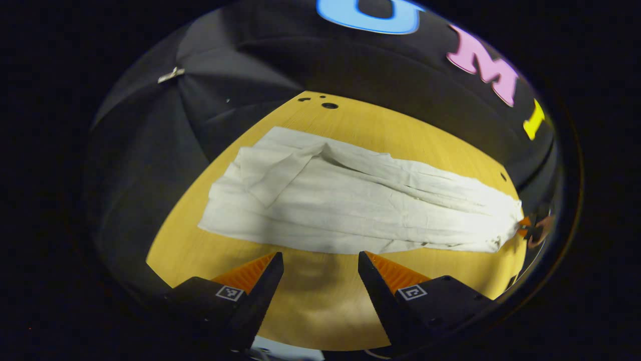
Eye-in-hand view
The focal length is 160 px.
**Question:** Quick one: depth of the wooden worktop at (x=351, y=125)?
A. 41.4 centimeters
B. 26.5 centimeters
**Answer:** A.

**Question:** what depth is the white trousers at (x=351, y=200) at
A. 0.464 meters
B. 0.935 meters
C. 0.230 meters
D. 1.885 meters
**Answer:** C.

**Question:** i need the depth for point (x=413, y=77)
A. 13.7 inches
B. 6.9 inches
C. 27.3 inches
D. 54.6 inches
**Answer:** A.

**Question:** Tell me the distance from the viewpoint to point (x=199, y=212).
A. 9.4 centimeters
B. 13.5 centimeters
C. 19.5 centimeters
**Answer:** C.

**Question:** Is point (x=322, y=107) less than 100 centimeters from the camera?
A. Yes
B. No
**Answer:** A.

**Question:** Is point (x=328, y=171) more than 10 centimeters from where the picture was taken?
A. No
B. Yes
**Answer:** B.

